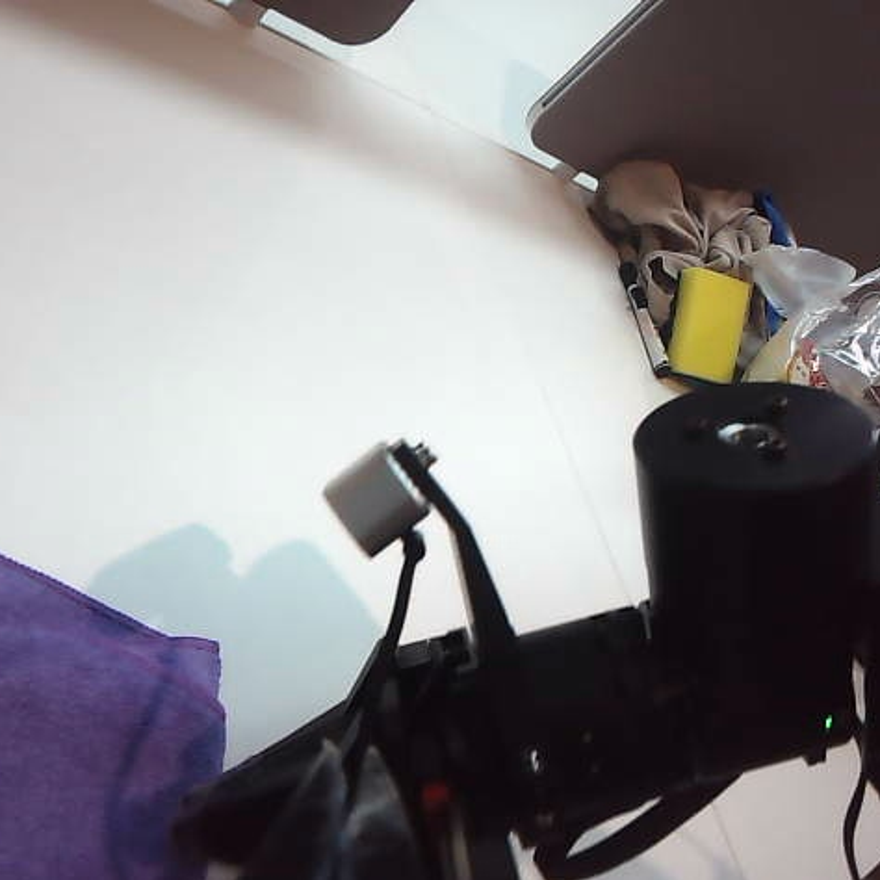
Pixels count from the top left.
[request] If this photo were printed across a two-page spread, which page would the yellow sponge be on, left or right?
[reply] right
[request] Is it false that the yellow sponge sits right of the photo's centre?
[reply] no
